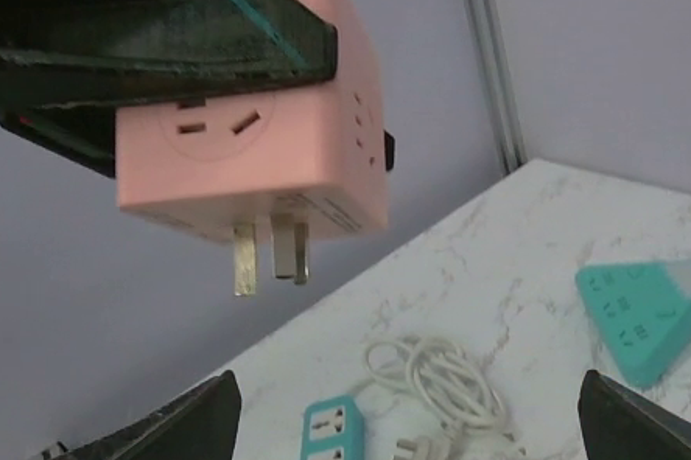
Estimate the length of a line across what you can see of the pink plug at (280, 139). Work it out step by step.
Actual size ≈ 7.1 cm
Edge pixels: (192, 232), (371, 44)
Size in pixels = sqrt((371 - 192)^2 + (232 - 44)^2) = 260 px
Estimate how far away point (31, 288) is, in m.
0.63
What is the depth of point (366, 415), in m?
0.59
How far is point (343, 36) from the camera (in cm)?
14.8
